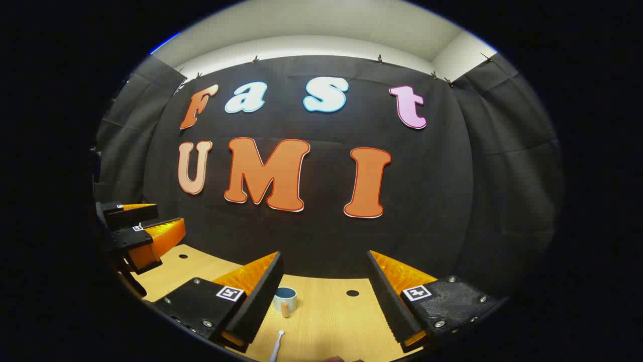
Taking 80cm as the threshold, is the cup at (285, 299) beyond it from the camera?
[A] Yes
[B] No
[B] No
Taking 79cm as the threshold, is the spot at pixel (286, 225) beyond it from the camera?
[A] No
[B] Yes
[A] No
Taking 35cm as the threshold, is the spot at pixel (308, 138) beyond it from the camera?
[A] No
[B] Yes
[B] Yes
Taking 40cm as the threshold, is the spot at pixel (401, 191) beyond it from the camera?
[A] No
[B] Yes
[B] Yes
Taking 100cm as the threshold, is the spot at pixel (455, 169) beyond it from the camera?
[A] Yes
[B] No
[B] No
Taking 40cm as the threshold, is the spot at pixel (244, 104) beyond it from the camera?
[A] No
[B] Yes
[B] Yes
